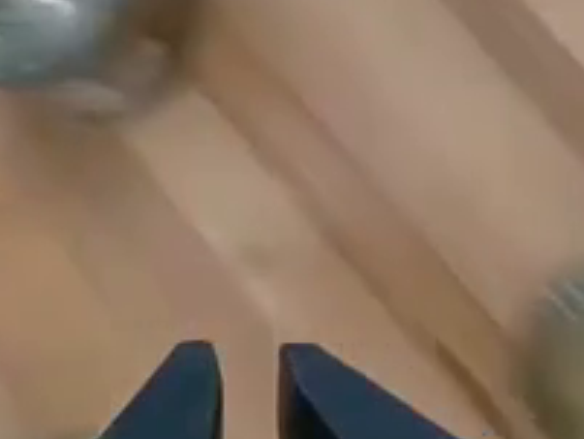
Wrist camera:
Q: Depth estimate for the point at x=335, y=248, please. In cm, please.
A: 32.8 cm.
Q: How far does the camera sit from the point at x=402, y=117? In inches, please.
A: 12.8 in.
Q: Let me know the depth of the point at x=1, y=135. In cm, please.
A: 34.5 cm.
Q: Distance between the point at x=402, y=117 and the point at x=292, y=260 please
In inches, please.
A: 2.4 in.
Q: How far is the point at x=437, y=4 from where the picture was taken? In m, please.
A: 0.324 m.
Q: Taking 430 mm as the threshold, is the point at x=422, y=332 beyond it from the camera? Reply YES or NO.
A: NO.
